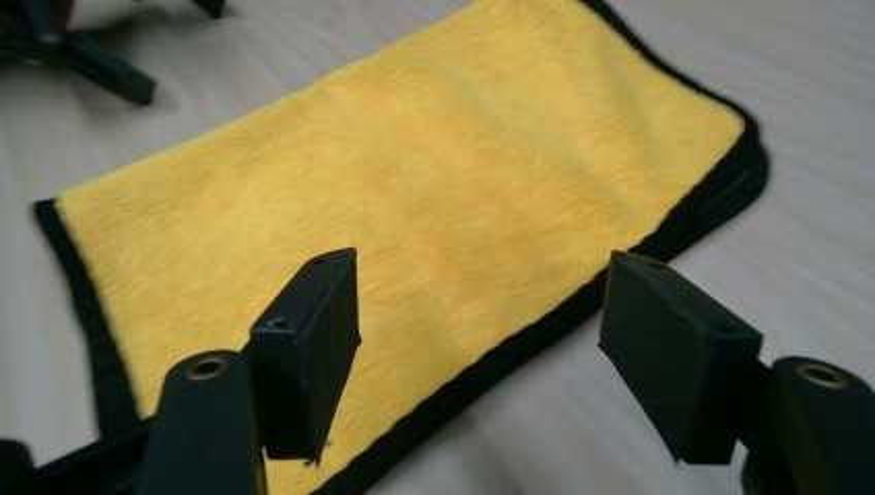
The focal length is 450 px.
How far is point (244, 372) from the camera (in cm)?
6.5
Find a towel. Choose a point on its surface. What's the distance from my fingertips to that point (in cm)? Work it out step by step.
Where the fingertips would meet: at (471, 281), depth: about 11.2 cm
Towel: at (413, 194), depth: about 20.9 cm
Forward = object depth - fingertip depth = 20.9 - 11.2 = 9.7 cm
Right of the fingertips: about -1.9 cm
Down from the fingertips: about -3.3 cm
Total distance = sqrt(forward^2 + right^2 + down^2) = sqrt(9.7^2 + (-1.9)^2 + (-3.3)^2) = 10.4 cm
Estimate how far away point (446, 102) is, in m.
0.231
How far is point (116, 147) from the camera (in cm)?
25.4
